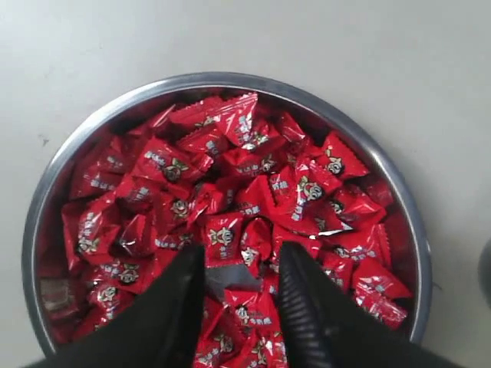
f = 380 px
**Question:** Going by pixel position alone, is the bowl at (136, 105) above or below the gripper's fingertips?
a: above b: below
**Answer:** a: above

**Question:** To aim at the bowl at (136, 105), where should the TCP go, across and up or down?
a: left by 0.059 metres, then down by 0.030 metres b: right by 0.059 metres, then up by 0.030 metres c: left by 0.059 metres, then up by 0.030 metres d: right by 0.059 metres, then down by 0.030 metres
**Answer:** c: left by 0.059 metres, then up by 0.030 metres

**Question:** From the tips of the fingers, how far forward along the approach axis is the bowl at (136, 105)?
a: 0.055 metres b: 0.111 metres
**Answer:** b: 0.111 metres

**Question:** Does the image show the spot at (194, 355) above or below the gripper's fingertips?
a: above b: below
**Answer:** b: below

